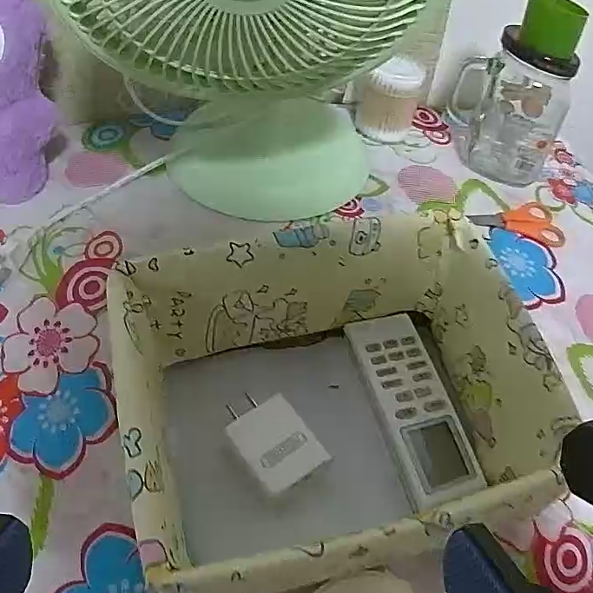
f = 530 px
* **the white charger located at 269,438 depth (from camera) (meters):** 0.268
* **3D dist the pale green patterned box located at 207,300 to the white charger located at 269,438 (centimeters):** 7.6
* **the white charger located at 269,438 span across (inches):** 1.5
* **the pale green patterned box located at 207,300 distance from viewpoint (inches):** 10.6
